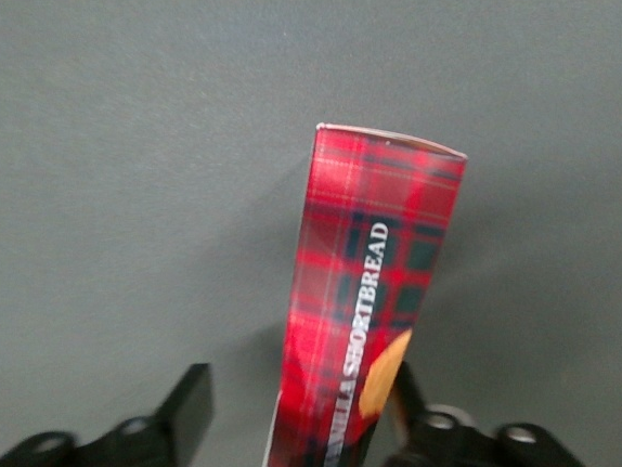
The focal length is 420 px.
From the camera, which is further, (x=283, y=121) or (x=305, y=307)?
(x=283, y=121)

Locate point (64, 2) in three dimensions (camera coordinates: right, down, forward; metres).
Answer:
(-0.111, -0.104, 0.194)

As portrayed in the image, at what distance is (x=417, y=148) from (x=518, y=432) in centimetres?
7.5

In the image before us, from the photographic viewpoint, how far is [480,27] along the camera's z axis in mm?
197

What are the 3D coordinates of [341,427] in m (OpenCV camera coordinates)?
(0.010, 0.060, 0.129)

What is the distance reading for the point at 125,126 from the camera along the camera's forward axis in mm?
203

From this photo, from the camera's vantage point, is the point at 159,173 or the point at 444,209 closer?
the point at 444,209

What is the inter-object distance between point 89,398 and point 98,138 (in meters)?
0.134

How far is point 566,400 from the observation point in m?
0.228

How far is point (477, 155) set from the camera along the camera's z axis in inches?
8.14

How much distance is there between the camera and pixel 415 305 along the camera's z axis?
0.122m

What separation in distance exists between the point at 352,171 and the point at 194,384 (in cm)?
8.6

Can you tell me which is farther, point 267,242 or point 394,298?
point 267,242

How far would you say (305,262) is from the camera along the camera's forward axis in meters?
0.124

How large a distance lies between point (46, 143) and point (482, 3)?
21.7cm

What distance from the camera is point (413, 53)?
199 millimetres

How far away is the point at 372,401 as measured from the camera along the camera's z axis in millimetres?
128

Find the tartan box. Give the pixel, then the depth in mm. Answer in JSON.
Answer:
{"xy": [373, 255], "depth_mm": 115}
